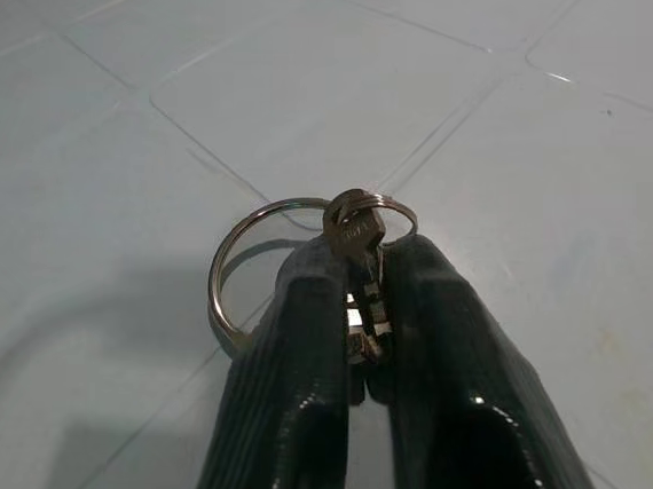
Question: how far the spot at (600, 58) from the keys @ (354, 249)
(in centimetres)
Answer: 15.8

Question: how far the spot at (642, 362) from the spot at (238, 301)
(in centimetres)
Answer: 9.4

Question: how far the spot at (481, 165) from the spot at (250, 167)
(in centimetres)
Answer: 7.7

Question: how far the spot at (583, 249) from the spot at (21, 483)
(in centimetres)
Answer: 14.3

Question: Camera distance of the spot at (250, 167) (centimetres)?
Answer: 15.9

